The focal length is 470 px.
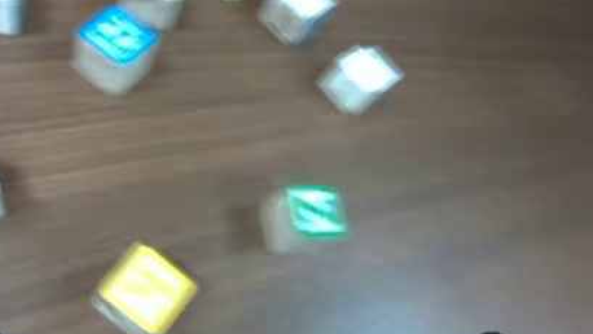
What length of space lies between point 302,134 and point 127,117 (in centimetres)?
11.5

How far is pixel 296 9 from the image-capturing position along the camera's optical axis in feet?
1.100

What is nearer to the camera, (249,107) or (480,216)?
(249,107)

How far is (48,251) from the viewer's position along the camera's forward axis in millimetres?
217

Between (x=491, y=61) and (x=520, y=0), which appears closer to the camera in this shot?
(x=491, y=61)

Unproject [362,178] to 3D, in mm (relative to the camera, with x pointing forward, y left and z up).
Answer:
(328, -43, -8)

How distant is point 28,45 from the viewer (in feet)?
0.856

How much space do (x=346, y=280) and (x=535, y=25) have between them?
399 millimetres

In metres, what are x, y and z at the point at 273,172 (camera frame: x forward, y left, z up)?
(0.298, 0.015, -0.004)

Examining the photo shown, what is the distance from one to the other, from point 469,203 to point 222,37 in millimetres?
217

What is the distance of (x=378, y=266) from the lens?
301 millimetres

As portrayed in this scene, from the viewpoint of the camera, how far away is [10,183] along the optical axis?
8.78 inches

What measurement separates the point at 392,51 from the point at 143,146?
0.233 m

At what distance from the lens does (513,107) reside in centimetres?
44.8

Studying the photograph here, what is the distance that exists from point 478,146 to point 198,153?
237 mm

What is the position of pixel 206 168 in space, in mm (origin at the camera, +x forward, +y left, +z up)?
(277, 54, -1)

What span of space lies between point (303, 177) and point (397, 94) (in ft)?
0.407

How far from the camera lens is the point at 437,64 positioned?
42.7cm

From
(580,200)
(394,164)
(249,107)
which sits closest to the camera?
(249,107)

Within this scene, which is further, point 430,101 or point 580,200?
point 580,200

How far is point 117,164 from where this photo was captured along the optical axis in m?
0.254

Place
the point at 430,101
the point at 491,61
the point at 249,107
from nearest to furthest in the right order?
the point at 249,107 < the point at 430,101 < the point at 491,61

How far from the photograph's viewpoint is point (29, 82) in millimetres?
251
